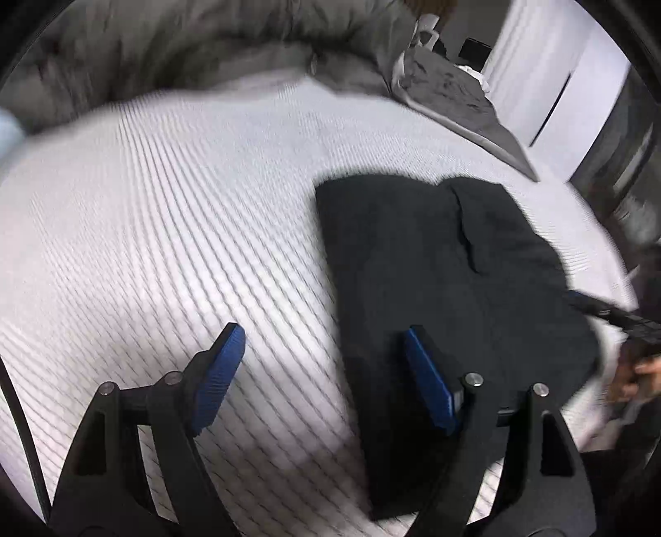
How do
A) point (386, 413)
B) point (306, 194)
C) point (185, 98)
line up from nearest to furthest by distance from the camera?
point (386, 413)
point (306, 194)
point (185, 98)

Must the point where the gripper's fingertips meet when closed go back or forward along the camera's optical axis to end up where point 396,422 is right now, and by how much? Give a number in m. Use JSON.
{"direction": "back", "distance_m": 0.029}

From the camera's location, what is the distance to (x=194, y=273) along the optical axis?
0.180m

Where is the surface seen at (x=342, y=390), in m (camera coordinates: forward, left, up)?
(0.150, -0.012, -0.082)

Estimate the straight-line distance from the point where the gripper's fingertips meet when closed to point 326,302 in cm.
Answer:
6.0

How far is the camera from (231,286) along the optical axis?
181 millimetres

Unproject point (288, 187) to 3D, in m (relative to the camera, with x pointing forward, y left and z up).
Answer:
(0.268, 0.038, 0.082)

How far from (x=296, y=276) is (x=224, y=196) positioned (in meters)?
0.118

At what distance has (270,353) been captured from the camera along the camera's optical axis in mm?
157

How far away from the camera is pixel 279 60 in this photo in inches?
17.88

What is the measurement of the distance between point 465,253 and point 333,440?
16.9cm

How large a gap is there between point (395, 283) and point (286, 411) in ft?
0.345

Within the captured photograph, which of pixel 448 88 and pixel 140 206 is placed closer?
pixel 140 206

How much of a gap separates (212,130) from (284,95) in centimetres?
24.5

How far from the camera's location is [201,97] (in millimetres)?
393

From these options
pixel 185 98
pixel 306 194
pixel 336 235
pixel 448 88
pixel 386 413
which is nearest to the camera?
pixel 386 413

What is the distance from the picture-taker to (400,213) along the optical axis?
19.3 centimetres

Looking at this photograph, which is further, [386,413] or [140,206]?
[140,206]

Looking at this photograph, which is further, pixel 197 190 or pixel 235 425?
pixel 197 190

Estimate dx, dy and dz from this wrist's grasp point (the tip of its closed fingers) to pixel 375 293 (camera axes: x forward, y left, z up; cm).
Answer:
(2.1, -3.1, 1.6)

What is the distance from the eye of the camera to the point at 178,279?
17.4 centimetres

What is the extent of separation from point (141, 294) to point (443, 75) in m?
1.075

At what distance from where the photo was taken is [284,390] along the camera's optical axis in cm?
14.3

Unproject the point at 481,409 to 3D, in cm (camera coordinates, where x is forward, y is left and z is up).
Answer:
(5.4, -4.6, -4.3)

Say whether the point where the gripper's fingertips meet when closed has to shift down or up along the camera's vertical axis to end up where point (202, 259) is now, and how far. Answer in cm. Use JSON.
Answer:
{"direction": "up", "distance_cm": 3.8}

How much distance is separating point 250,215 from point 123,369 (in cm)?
17.3

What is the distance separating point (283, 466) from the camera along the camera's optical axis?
113 mm
